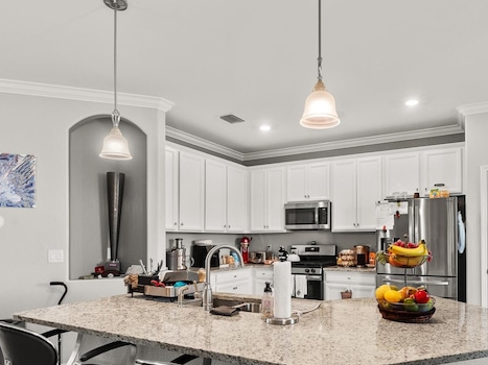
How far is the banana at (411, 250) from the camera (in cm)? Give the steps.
Edge pixels: (388, 250), (428, 250)
Real size: about 19.3 cm
Size in the image = 428 - 388 = 40 px
Focal length: about 390 px
Depth = focal length * real size / size in the image = 390 * 19.3 / 40 = 188.2 cm
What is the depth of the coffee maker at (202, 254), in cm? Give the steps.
Edge pixels: (191, 256), (219, 256)
Real size: about 37.1 cm
Size in the image = 219 - 191 = 28 px
Depth = focal length * real size / size in the image = 390 * 37.1 / 28 = 516.8 cm
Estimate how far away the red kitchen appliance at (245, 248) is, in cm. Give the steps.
Edge pixels: (245, 236), (244, 263)
Real size: about 41.2 cm
Size in the image = sqrt((245 - 244)^2 + (263 - 236)^2) = 27 px
Depth = focal length * real size / size in the image = 390 * 41.2 / 27 = 595.1 cm
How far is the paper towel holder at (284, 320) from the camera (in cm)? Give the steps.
Edge pixels: (265, 322), (299, 317)
Real size: about 15.2 cm
Size in the image = sqrt((299 - 265)^2 + (322 - 317)^2) = 34 px
Depth = focal length * real size / size in the image = 390 * 15.2 / 34 = 174.4 cm
